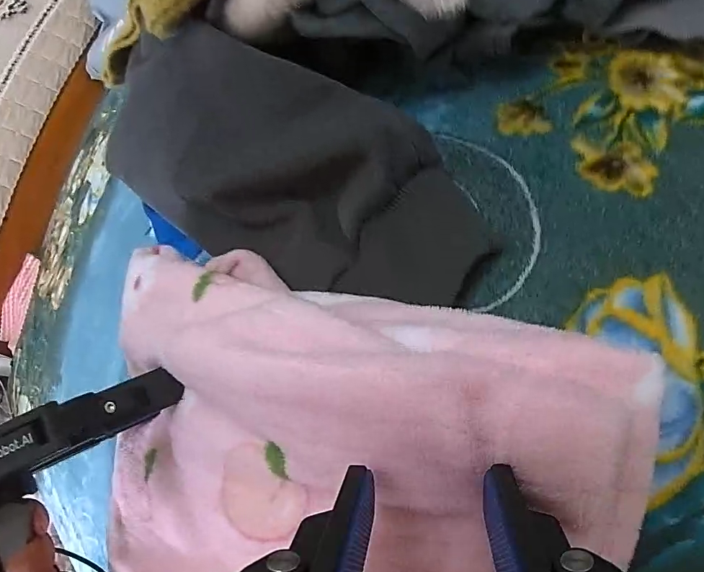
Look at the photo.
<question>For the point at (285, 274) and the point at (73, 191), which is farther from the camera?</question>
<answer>point at (73, 191)</answer>
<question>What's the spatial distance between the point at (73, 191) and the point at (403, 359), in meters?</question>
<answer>1.002</answer>
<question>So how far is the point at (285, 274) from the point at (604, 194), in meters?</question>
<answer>0.162</answer>
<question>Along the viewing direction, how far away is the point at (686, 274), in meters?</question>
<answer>0.133</answer>
